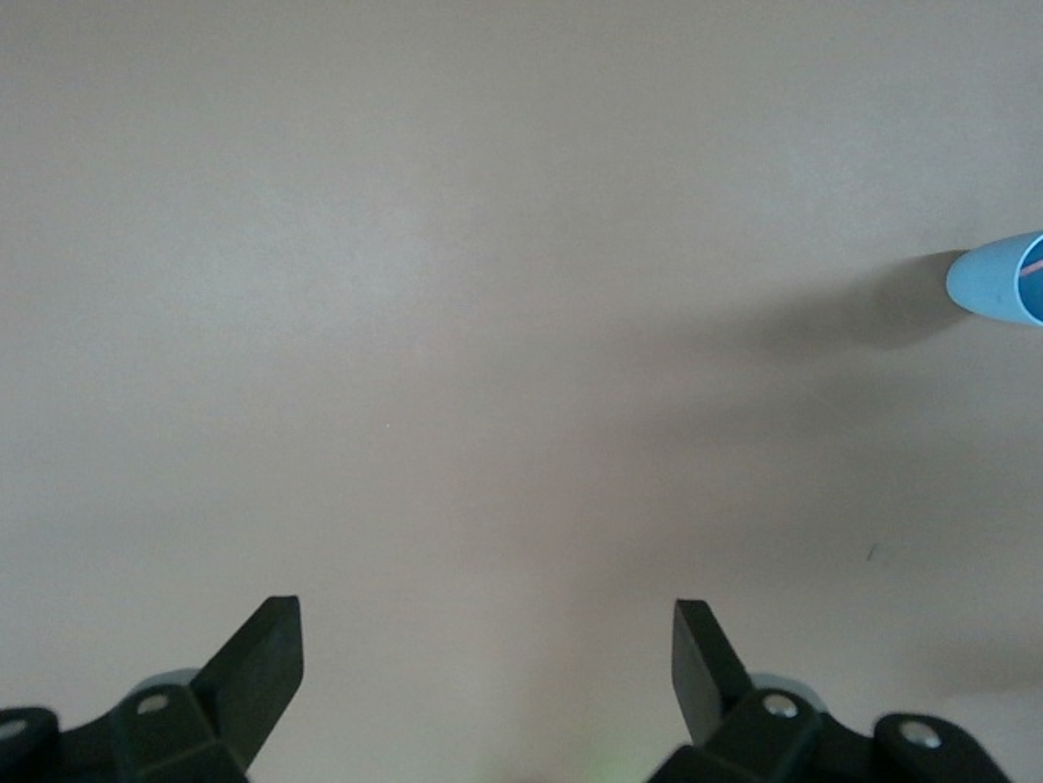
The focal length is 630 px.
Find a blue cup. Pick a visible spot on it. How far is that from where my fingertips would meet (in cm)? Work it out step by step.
Where the fingertips would meet: pixel (486, 637), depth ≈ 16.4 cm
Blue cup: pixel (994, 281), depth ≈ 51.4 cm
Forward = object depth − fingertip depth = 51.4 − 16.4 = 35.0 cm
Right of the fingertips ≈ 39.5 cm
Down from the fingertips ≈ -15.8 cm
Distance = √(forward² + right² + down²) = √(35.0² + 39.5² + (-15.8)²) = 55.1 cm
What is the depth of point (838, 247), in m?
0.578
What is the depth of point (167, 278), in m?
0.591
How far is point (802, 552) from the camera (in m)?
0.629
